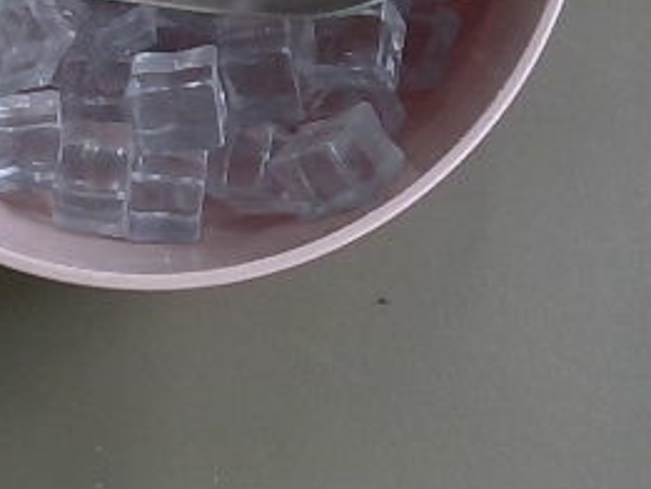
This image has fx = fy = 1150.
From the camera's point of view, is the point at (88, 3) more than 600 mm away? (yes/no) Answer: No
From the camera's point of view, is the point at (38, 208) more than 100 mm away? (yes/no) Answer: Yes
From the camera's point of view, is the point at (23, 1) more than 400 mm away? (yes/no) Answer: No
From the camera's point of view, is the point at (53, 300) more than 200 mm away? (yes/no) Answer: Yes
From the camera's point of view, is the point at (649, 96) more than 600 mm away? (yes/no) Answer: No
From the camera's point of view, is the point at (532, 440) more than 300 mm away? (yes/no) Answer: Yes
